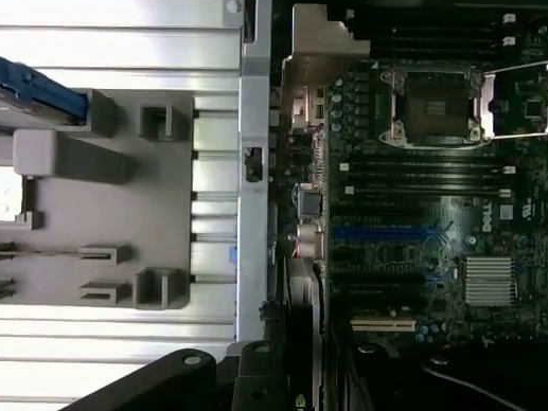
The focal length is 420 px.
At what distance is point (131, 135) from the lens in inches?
15.64

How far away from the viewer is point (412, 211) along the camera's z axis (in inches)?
14.90

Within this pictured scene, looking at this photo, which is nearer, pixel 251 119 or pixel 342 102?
pixel 251 119

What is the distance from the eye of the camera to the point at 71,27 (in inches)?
15.92

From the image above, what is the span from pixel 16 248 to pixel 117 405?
38.3cm

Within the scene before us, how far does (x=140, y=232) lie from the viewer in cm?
39.8

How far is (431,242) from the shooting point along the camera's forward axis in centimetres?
37.9

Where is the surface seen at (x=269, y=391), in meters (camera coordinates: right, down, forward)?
(-0.001, 0.039, 0.087)

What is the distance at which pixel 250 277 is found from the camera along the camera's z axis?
23.4cm

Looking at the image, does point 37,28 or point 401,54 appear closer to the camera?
point 401,54

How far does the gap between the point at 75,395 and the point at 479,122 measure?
459mm

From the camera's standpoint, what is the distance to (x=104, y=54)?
0.403 m

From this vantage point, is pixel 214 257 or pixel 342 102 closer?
pixel 342 102

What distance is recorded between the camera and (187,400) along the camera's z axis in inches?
3.72

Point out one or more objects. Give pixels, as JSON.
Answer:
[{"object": "gpu", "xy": [306, 403]}]

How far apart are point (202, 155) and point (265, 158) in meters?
0.181

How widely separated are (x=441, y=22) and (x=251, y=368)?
37.9 centimetres

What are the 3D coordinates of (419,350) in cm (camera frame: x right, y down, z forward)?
(13.2, 13.2, 37.8)
